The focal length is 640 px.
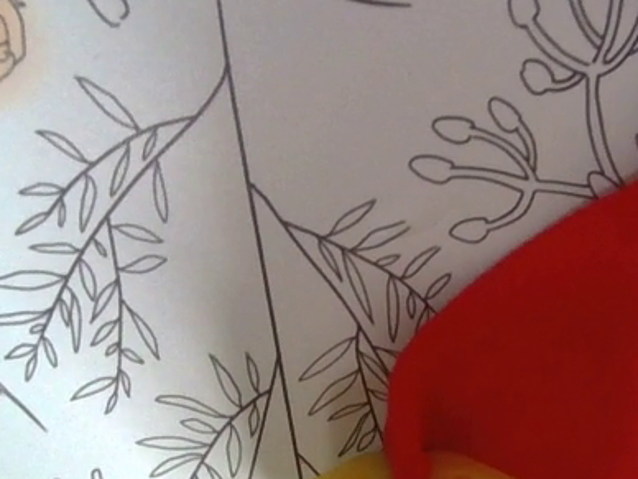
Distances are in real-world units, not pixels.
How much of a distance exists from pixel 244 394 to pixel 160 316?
0.052ft

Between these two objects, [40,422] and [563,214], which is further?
[40,422]

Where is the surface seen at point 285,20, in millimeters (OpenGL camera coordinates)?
(-4, 25, -75)

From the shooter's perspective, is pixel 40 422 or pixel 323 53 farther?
pixel 40 422

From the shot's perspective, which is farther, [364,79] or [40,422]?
[40,422]

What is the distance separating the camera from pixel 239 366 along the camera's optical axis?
9.0 centimetres

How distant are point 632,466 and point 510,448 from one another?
0.018m

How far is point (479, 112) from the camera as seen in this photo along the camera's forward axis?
0.075 meters

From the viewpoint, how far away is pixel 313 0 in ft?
0.243

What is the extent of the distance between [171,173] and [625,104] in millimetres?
56

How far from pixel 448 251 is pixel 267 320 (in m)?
0.026

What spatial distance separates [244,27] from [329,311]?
0.037m

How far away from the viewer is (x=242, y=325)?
0.290 ft

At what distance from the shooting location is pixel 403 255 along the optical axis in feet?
0.268

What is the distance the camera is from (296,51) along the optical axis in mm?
76

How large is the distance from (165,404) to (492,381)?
46 mm

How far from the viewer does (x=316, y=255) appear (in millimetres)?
84

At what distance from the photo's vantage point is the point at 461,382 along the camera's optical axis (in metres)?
0.084

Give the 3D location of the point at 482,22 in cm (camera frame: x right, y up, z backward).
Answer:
(1.9, 2.5, -7.2)

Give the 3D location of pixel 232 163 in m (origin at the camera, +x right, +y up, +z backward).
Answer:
(-0.010, 0.009, -0.082)

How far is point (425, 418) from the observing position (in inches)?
3.37
